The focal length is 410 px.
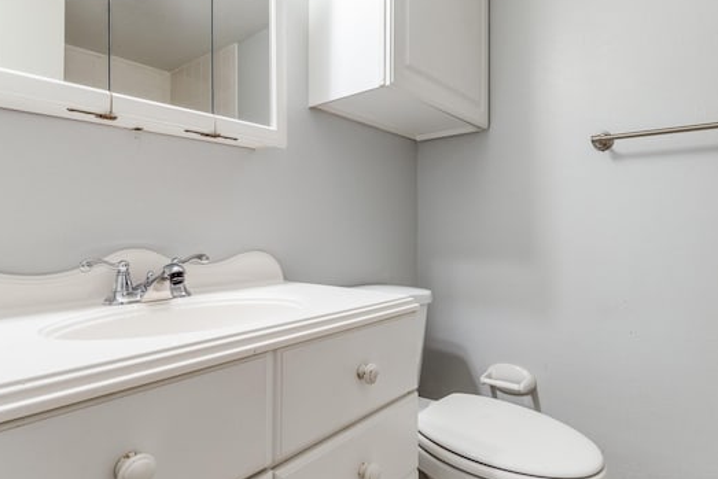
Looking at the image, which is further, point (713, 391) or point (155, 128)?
point (713, 391)

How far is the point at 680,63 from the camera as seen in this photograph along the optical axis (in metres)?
1.12

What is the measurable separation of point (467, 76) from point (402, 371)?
3.33 feet

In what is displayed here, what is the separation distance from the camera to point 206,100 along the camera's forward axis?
3.15 ft

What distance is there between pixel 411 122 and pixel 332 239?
51cm

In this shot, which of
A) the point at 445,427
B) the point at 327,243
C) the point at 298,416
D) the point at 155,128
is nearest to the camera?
the point at 298,416

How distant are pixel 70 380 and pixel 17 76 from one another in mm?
569

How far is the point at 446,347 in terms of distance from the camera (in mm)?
1620

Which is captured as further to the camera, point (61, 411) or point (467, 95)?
point (467, 95)

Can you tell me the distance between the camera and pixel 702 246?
1.10m

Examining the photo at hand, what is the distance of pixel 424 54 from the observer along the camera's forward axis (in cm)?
115

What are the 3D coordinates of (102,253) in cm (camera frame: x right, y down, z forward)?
(-51, 3, 84)

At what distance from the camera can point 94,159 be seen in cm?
83

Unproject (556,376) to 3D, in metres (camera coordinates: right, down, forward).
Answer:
(0.67, 0.46, 1.35)

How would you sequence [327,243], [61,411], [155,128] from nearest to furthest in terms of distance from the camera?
[61,411], [155,128], [327,243]

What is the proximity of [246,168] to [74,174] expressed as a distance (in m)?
0.38

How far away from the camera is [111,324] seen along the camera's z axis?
73 cm

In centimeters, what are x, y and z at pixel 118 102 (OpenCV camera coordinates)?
(-47, -27, 81)

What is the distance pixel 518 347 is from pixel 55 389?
4.47 ft

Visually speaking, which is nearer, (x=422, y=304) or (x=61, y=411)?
(x=61, y=411)

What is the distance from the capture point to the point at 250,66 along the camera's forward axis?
1042 millimetres

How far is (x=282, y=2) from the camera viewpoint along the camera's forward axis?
1.07 m

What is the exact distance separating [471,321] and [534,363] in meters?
0.26
